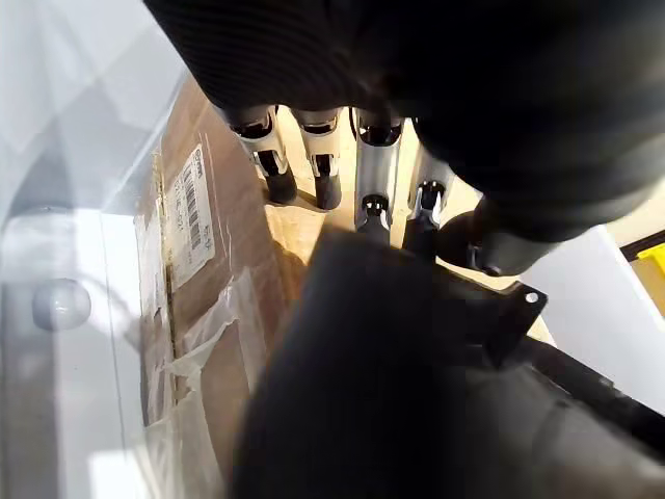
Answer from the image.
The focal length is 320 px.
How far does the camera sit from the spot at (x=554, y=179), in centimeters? Around 5.7cm.
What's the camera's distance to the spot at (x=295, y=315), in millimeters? 117mm.
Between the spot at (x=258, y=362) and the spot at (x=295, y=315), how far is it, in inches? That's roughly 1.0in.
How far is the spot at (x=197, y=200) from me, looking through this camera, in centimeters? Depth: 19.1cm.
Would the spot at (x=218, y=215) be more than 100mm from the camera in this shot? yes
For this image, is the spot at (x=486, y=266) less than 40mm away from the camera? no
